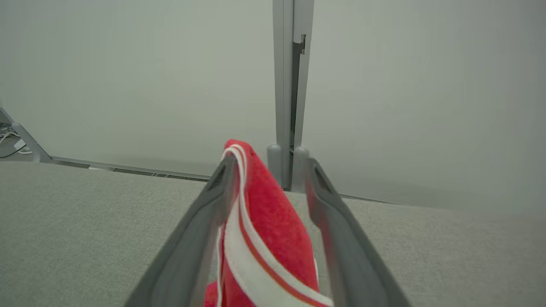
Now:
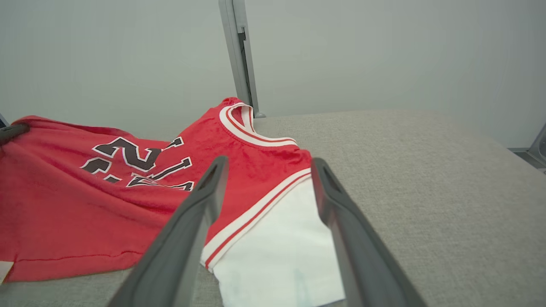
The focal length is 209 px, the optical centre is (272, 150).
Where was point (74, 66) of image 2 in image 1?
[70, 53]
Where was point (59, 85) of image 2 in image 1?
[53, 71]
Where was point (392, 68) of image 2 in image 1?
[504, 129]
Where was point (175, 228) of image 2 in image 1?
on the gripper
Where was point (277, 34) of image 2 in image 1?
[353, 55]
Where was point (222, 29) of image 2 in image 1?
[271, 34]
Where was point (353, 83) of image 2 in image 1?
[440, 136]
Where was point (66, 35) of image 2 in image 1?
[57, 11]
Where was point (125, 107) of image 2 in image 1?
[132, 109]
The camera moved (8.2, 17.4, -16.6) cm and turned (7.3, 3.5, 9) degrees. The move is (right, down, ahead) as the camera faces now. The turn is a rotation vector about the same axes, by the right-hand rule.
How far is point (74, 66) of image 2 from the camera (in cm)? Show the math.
In image 1: (70, 53)
Lens distortion: too large to triangulate
Depth by eye ≈ 64.3 cm
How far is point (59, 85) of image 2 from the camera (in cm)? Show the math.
In image 1: (53, 71)
Lens distortion: too large to triangulate
Depth by eye ≈ 68.0 cm
